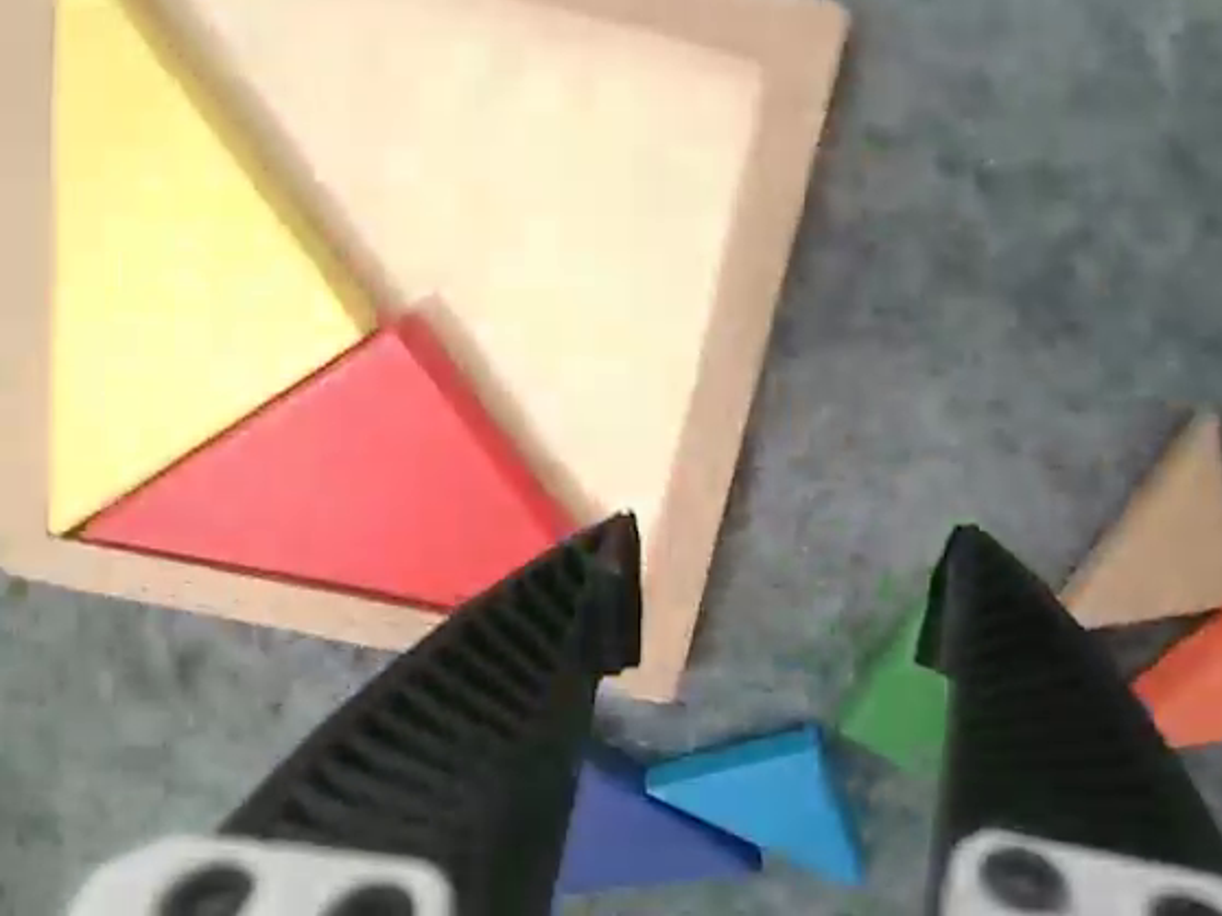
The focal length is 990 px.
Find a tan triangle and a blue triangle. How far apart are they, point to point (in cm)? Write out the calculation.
Tan triangle: at (1168, 556), depth ≈ 17.3 cm
Blue triangle: at (770, 790), depth ≈ 18.7 cm
Offset across the image ≈ 8.2 cm
Depth offset = 18.7 - 17.3 = 1.4 cm
Distance = √(offset across the image² + depth offset²) = √(8.2² + 1.4²) = 8.3 cm
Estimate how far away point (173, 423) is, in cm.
16.6
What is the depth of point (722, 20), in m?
0.15
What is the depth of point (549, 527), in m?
0.17
